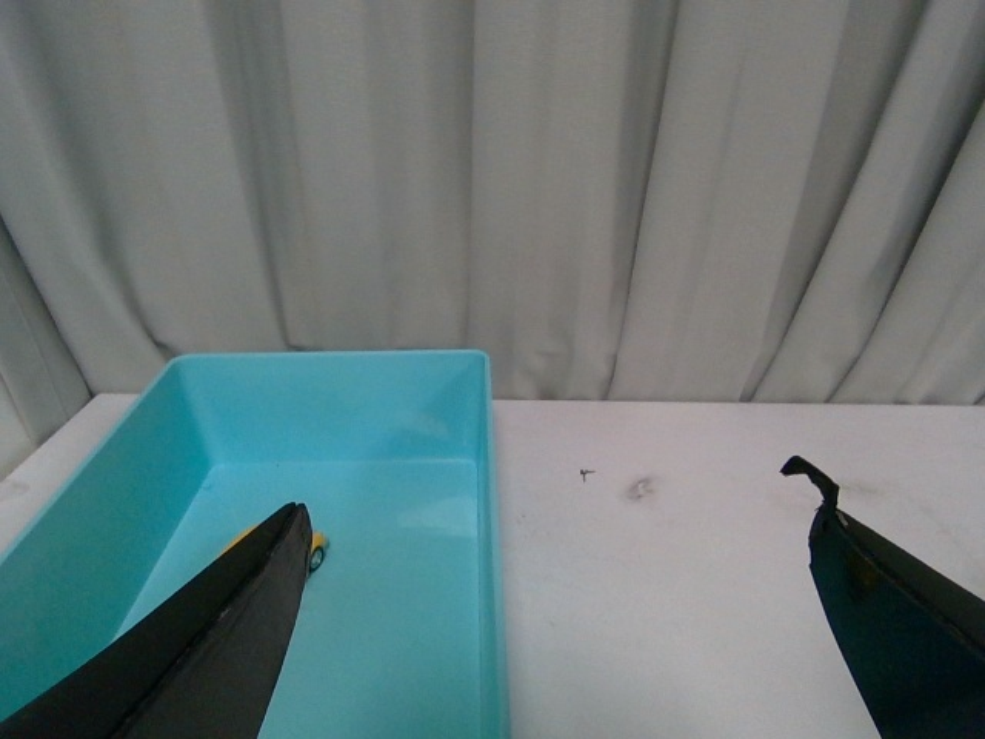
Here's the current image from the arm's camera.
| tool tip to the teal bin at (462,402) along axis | 33.2 cm. |
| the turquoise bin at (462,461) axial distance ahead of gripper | 33.1 cm. |
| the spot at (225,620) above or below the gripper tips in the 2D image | Below. |
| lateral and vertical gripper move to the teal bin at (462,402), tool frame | Left: 3.1 cm and down: 18.9 cm. |
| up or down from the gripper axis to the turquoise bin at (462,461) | Down. |
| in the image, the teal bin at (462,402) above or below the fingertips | Above. |
